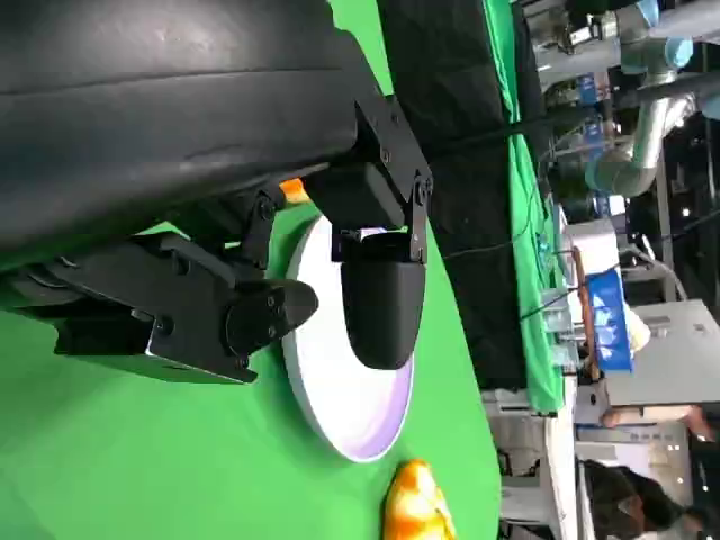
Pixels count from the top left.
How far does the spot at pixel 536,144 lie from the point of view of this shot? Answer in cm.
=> That's 111.9 cm.
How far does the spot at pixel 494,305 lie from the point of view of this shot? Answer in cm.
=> That's 100.1 cm.
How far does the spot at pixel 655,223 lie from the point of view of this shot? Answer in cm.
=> That's 520.8 cm.
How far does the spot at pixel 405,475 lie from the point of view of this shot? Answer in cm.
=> That's 39.2 cm.
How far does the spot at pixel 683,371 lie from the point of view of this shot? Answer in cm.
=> That's 127.6 cm.
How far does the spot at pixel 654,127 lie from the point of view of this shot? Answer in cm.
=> That's 132.2 cm.
